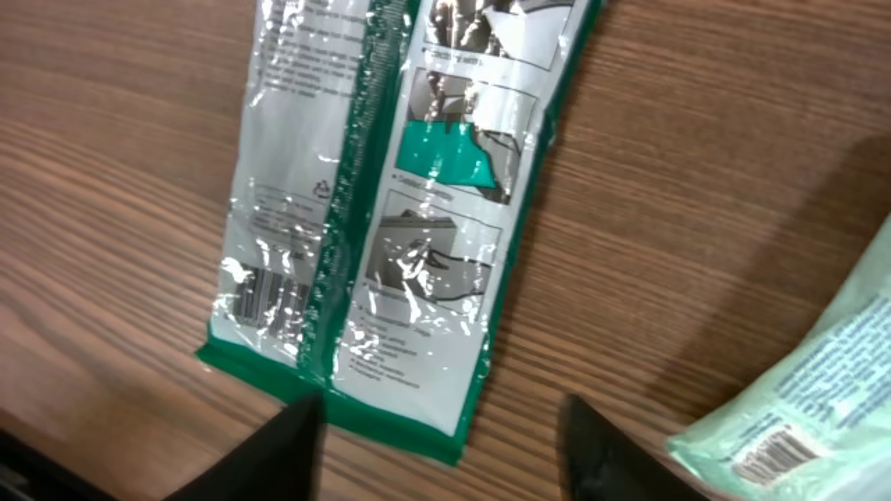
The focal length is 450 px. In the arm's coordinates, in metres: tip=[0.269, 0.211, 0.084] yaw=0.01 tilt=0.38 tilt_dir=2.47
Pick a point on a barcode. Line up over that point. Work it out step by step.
Barcode: pixel (781, 452)
Where the gripper would land: (507, 299)
Gap right in the image: about 0.091 m
Gap up in the image: about -0.036 m
Image right, in the arm's axes = (cos(yaw), sin(yaw)) = (cos(0.01), sin(0.01)) = (1.000, 0.010)
Image up, in the arm's axes = (-sin(yaw), cos(yaw)) = (-0.010, 1.000)
Move = gap right * image right + gap up * image up = 0.091 * (1.000, 0.010) + (-0.036) * (-0.010, 1.000) = (0.091, -0.035) m
Goal = tip + move = (0.269, 0.211) + (0.091, -0.035) = (0.360, 0.176) m
Length of the move = sqrt(0.091^2 + (-0.035)^2) = 0.097 m
Lined up to begin with (within 0.02 m)? 0.097 >= 0.02, so no
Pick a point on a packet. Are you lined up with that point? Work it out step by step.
Packet: pixel (407, 95)
Where the gripper would land: (507, 299)
Gap right in the image: about -0.039 m
Gap up in the image: about 0.076 m
Image right, in the arm's axes = (cos(yaw), sin(yaw)) = (cos(0.01), sin(0.01)) = (1.000, 0.010)
Image up, in the arm's axes = (-sin(yaw), cos(yaw)) = (-0.010, 1.000)
Move = gap right * image right + gap up * image up = -0.039 * (1.000, 0.010) + 0.076 * (-0.010, 1.000) = (-0.040, 0.076) m
Goal = tip + move = (0.269, 0.211) + (-0.040, 0.076) = (0.229, 0.287) m
Length of the move = sqrt((-0.040)^2 + 0.076^2) = 0.086 m
Lined up (within 0.02 m)? 0.086 >= 0.02, so no
